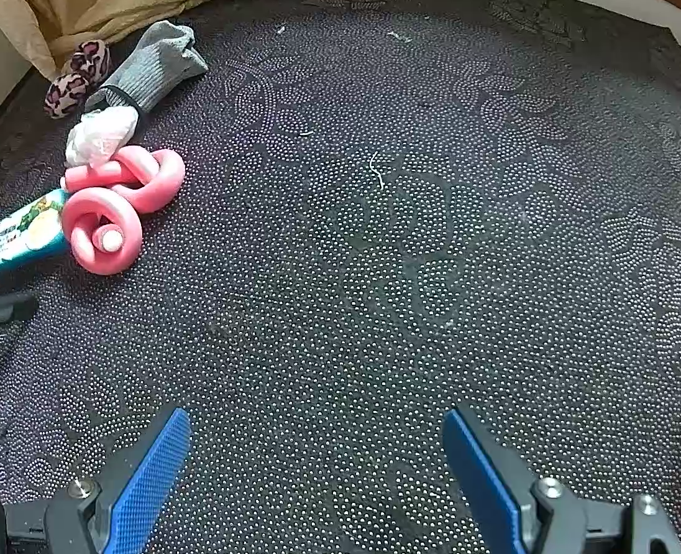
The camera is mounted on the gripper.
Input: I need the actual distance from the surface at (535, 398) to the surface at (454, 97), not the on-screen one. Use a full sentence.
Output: distance from the surface at (535, 398) to the surface at (454, 97) is roughly 7.1 inches
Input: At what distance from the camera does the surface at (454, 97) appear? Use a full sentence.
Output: The surface at (454, 97) appears at a camera distance of 8.4 inches.
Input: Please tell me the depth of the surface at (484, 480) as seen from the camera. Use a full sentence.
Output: The depth of the surface at (484, 480) is 3.1 inches.
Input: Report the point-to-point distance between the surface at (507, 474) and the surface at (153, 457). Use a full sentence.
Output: Going straight from the surface at (507, 474) to the surface at (153, 457) covers 3.4 inches.
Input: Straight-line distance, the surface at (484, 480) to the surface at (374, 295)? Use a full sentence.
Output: As the crow flies, the surface at (484, 480) to the surface at (374, 295) is 3.9 inches.
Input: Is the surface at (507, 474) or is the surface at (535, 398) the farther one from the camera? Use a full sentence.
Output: For the surface at (507, 474) versus the surface at (535, 398), the deeper object is the surface at (535, 398).
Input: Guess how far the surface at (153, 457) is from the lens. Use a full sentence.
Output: In this image, the depth of the surface at (153, 457) is roughly 3.2 inches.
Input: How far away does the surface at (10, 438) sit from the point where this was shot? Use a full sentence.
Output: The distance from the camera to the surface at (10, 438) is 6.1 inches.
